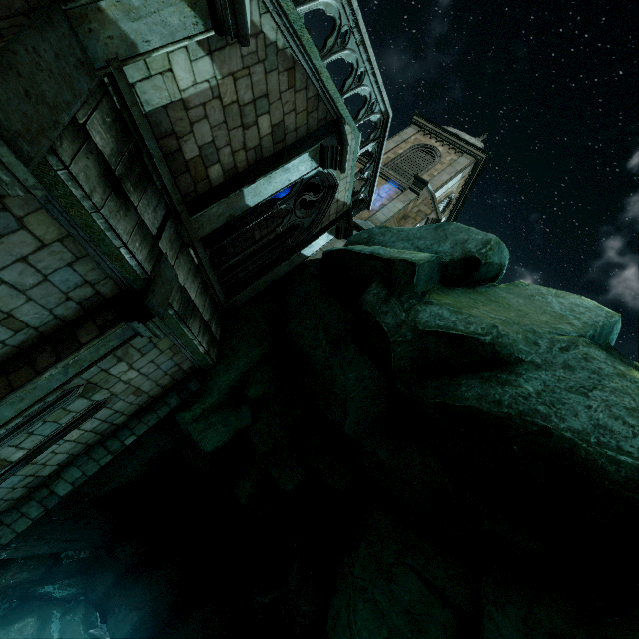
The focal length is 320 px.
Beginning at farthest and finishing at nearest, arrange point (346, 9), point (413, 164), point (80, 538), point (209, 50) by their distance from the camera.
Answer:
point (413, 164), point (80, 538), point (346, 9), point (209, 50)

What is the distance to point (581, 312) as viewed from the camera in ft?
19.9

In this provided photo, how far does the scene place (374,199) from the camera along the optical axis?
16.6m

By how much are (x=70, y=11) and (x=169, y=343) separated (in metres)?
5.55

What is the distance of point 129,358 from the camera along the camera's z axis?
263 inches

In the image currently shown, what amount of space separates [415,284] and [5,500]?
983 cm

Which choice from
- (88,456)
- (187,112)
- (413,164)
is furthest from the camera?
(413,164)

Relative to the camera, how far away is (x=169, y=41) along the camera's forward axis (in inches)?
161

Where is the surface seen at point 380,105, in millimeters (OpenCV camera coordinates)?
(1631, -5687, 8484)

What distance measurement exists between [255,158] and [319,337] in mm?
4262

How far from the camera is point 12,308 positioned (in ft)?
14.1

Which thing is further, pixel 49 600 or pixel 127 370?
pixel 49 600

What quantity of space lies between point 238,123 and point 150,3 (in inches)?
92.3

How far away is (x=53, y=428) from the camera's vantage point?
21.1 ft

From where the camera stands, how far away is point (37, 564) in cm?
1216

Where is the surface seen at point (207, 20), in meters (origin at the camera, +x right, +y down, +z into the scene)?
(-1.49, -3.96, 4.23)

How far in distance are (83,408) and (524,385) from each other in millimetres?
8367

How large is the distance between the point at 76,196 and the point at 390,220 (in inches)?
572

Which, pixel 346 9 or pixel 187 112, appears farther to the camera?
pixel 346 9

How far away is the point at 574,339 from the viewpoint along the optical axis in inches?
208

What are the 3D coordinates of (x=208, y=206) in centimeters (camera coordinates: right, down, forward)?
(-219, -223, 628)

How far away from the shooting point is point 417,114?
68.6 ft

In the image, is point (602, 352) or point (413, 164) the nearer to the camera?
point (602, 352)
